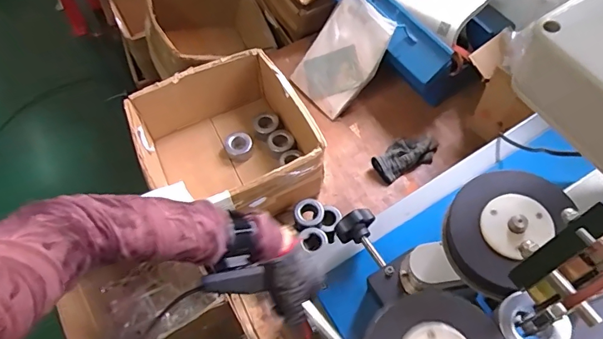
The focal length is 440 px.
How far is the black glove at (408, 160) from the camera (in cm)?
101.9
